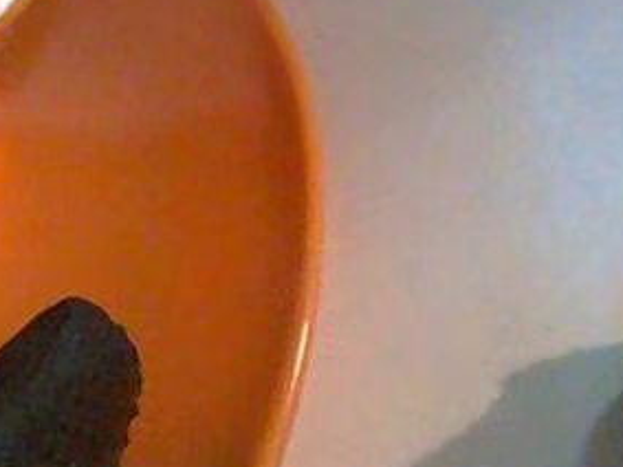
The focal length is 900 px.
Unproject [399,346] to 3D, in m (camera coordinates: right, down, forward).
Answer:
(0.011, 0.015, 0.115)

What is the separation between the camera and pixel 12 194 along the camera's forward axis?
0.134 meters

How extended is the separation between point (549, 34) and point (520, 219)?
0.146 ft

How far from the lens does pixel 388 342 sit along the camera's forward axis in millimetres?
116

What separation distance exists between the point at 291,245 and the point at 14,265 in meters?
0.044

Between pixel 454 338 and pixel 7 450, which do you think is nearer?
pixel 7 450

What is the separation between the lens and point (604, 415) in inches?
4.18

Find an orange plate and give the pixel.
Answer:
(186, 419)

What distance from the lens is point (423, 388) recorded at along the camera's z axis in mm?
111

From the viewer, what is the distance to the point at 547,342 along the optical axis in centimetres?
11.3

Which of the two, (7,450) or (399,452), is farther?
(399,452)

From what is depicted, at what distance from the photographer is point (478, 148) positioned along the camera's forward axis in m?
0.138

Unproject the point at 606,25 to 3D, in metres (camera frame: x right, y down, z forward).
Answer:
(0.051, -0.036, 0.155)

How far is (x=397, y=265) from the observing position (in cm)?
12.4

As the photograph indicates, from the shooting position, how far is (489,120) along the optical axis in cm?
14.2

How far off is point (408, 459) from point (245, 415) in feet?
0.074
